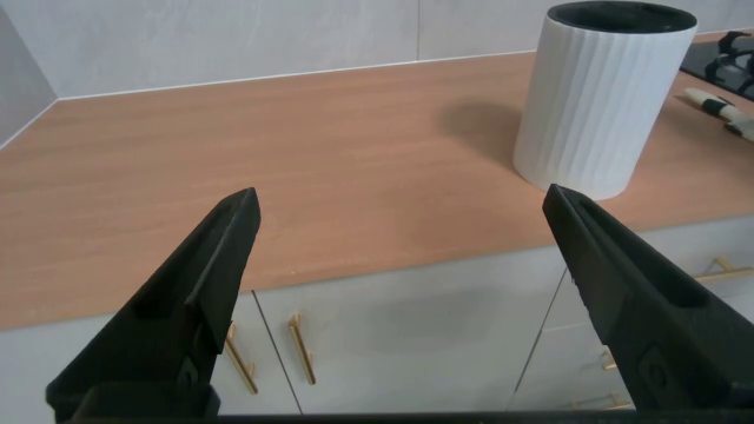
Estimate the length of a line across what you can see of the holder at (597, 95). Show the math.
Real span: about 13.7 cm
Edge pixels: (531, 80), (659, 109)
Span in pixels = sqrt((659 - 531)^2 + (109 - 80)^2) = 131 px
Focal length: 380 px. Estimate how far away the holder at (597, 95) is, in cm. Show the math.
Distance from the camera = focal length * real span / span in pixels = 380 * 13.7 / 131 = 39.7 cm
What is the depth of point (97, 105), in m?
0.754
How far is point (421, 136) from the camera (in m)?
0.606
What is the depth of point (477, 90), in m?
0.740
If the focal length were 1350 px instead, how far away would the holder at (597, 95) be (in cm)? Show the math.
Distance from the camera = focal length * real span / span in pixels = 1350 * 13.7 / 131 = 141.2 cm
